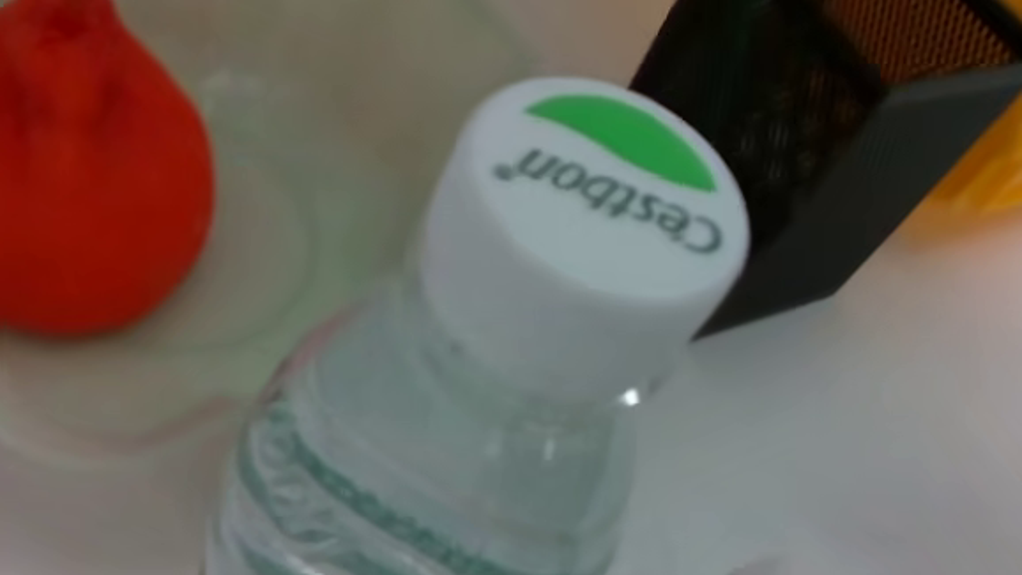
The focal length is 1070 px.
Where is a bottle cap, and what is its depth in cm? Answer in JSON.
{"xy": [587, 234], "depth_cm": 10.4}
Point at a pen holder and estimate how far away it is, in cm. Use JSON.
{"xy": [842, 75], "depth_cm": 27.2}
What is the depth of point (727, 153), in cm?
31.0
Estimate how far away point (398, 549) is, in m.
0.134
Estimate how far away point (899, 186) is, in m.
0.319
